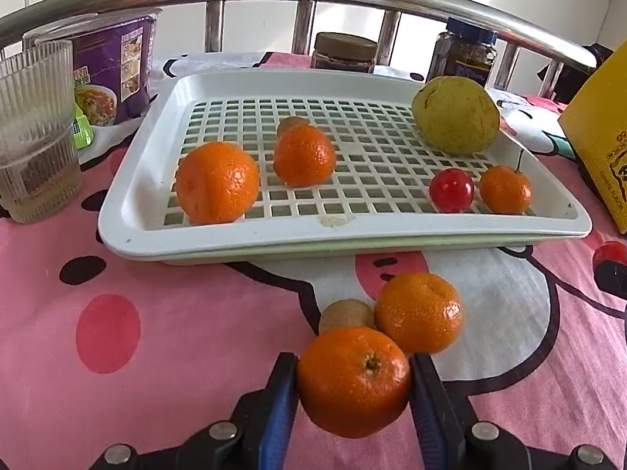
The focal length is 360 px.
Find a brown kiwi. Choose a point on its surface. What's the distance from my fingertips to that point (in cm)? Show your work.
Where the fingertips would meet: at (351, 364), depth ~ 13.1 cm
Brown kiwi: at (346, 316), depth ~ 15.0 cm
Forward = object depth - fingertip depth = 15.0 - 13.1 = 1.9 cm
Right of the fingertips ~ -0.2 cm
Down from the fingertips ~ -1.6 cm
Total distance = sqrt(forward**2 + right**2 + down**2) = sqrt(1.9**2 + (-0.2)**2 + (-1.6)**2) = 2.5 cm
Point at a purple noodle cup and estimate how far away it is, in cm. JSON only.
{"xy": [115, 62], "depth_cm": 22.3}
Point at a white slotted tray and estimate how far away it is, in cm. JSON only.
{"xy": [141, 165], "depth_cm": 17.8}
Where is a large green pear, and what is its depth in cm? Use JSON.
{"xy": [455, 115], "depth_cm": 25.2}
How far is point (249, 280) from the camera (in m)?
0.179
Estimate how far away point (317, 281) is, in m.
0.186
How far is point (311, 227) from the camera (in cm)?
15.7
